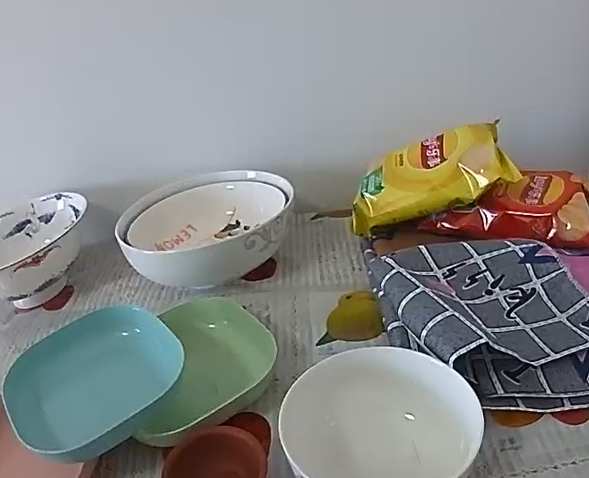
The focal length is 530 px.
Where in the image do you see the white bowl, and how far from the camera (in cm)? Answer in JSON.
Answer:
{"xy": [383, 425], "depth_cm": 34.0}

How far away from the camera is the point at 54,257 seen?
54.6 centimetres

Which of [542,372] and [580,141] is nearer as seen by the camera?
[542,372]

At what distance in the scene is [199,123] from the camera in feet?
2.146

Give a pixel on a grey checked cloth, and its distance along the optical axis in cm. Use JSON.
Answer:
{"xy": [536, 326], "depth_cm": 39.6}

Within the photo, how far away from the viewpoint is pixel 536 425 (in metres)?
0.338

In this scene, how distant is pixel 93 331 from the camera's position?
431 mm

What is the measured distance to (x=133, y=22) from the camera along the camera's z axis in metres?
0.596

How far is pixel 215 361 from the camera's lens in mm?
445

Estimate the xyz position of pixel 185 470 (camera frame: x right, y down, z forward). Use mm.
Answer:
(-78, 147, 324)

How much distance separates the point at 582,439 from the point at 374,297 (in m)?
0.229

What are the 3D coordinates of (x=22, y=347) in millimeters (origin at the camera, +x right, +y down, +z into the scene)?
(-297, 95, 512)

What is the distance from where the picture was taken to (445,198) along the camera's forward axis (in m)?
0.531

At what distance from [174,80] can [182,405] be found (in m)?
0.403

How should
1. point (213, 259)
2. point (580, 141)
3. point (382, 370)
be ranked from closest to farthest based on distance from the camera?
point (382, 370), point (213, 259), point (580, 141)

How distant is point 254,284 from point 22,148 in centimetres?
39.0

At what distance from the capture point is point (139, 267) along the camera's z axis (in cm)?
52.5

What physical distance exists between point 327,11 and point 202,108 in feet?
0.615

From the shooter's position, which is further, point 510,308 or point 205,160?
point 205,160
